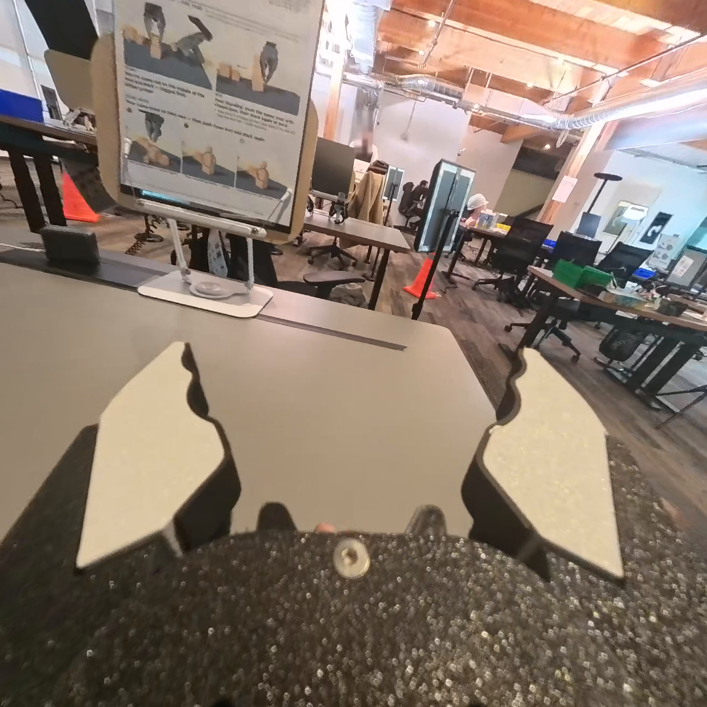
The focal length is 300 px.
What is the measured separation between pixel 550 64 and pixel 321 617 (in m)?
7.47

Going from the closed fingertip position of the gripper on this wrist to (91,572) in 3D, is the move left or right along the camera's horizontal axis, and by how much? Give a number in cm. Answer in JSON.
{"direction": "left", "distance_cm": 4.4}

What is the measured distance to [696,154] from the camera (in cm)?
485.3

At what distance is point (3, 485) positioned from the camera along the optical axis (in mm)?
243

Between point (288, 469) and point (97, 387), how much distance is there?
25.0 centimetres

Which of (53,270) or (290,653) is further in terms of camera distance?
(53,270)

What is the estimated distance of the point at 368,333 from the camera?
633mm

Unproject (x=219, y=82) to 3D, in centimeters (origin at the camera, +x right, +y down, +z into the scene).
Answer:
(-20.4, -41.1, 45.1)

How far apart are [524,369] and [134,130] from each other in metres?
0.65

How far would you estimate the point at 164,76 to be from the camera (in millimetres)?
446

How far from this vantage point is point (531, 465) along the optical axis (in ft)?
0.23

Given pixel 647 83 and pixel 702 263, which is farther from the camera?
pixel 647 83

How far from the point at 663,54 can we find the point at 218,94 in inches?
238.03

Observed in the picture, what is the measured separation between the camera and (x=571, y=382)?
94.76 inches

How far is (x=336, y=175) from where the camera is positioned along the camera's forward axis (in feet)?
6.58

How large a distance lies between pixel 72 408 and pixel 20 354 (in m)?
0.13

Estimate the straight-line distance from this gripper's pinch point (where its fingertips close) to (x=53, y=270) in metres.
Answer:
0.72

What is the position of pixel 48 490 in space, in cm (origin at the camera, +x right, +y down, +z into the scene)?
(-6.4, 2.9, 6.2)

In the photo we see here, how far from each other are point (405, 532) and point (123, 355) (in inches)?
16.52

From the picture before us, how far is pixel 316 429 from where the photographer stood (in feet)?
1.22

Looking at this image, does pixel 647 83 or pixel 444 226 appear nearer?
pixel 444 226

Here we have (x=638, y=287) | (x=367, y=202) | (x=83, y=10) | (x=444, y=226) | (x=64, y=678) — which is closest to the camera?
(x=64, y=678)

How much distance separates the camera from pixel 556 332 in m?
2.89

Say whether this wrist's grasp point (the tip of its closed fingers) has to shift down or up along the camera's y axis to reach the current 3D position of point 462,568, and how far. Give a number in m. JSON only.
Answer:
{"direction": "down", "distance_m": 0.044}

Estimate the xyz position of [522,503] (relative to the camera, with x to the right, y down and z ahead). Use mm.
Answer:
(35, 31, 62)

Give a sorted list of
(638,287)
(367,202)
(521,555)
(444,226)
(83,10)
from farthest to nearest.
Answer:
(367,202), (638,287), (83,10), (444,226), (521,555)

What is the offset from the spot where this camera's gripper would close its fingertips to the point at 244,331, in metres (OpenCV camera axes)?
(-0.194, -0.029, 0.386)
